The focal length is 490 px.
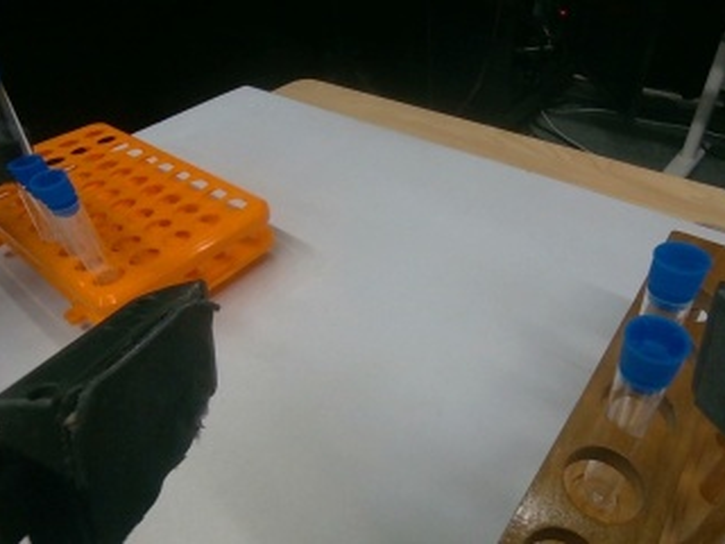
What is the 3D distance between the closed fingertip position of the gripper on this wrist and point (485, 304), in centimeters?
20.8

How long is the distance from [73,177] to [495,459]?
36.4 cm

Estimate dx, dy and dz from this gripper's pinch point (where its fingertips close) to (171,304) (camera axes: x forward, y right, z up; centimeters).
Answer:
(-3.5, -4.7, 0.1)

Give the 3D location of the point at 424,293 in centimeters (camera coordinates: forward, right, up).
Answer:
(32.4, 4.2, -1.4)

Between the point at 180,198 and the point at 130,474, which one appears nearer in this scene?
the point at 130,474

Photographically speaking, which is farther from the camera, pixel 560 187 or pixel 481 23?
pixel 481 23

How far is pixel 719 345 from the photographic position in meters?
0.075

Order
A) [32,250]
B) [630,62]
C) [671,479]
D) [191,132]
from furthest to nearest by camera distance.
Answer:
[630,62] → [191,132] → [32,250] → [671,479]

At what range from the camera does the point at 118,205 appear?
361mm

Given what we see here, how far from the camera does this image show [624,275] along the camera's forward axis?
12.39 inches

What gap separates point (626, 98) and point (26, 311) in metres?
1.713

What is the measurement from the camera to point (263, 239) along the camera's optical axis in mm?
353

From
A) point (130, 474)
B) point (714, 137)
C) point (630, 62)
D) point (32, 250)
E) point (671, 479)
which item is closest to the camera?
point (130, 474)

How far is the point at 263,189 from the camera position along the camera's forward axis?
17.52 inches

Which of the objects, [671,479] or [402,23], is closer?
[671,479]

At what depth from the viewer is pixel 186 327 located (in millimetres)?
77

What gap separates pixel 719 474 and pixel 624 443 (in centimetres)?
7.9

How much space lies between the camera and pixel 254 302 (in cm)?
33.5

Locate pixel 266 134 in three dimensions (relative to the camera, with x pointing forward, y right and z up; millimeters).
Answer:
(529, -100, 145)

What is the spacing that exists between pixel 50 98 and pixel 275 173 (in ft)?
2.668

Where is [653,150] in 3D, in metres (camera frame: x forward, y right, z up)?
(1.589, 0.988, 0.412)

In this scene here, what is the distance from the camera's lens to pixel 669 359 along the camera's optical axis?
0.400 feet

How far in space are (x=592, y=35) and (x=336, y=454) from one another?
1986 mm

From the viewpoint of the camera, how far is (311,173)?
1.501 ft

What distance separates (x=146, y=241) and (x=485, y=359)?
0.724ft

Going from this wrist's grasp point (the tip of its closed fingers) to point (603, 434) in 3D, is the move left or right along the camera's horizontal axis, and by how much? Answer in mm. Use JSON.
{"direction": "right", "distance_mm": 57}

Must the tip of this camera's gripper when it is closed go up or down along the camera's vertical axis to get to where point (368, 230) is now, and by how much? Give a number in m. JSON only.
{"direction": "up", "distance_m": 0.039}
